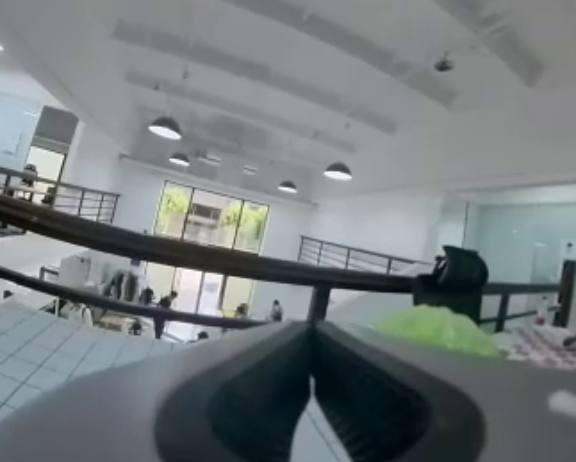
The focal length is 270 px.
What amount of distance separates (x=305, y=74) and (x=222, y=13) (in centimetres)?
159.7

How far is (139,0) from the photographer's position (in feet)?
8.413

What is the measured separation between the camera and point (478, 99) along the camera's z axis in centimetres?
324.5

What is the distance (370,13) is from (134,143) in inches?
230.56

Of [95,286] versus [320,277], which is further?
[95,286]

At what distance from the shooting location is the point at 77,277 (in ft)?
17.451

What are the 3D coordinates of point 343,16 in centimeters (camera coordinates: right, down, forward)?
(64.5, -252.4, 253.2)

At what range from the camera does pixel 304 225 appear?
21.742 feet

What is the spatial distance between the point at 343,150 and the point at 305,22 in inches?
138.82

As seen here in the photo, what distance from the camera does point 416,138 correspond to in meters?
4.489

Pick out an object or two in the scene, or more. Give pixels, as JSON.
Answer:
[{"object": "vegetable", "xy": [450, 330]}]

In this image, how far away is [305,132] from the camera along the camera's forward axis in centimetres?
540.6

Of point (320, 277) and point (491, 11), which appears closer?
point (320, 277)

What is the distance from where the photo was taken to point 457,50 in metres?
2.495

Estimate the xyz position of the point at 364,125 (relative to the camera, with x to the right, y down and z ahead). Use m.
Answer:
(1.482, -2.012, 4.774)

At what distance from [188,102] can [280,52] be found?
2.469m

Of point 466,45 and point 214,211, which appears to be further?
point 214,211

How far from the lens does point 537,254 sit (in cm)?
377.8
